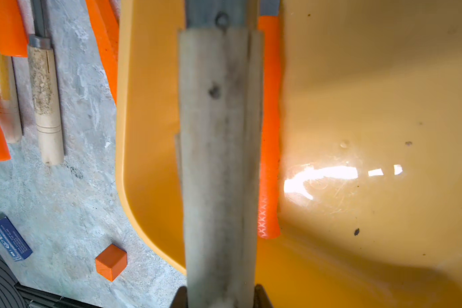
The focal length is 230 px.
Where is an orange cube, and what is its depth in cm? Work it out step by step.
Position in the image: (112, 258)
Opposite edges: (101, 252), (122, 271)
Apparent size = √((122 - 101)² + (271 - 252)²) = 28 px
Physical size ≈ 3.9 cm
Depth = focal length × physical size / apparent size = 230 × 3.9 / 28 = 32.0 cm
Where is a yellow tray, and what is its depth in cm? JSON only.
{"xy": [407, 99], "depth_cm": 12.5}
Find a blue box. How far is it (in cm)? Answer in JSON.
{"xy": [1, 226], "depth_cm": 45.2}
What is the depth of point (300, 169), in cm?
16.4
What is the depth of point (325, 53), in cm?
13.2
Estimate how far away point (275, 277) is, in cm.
16.6
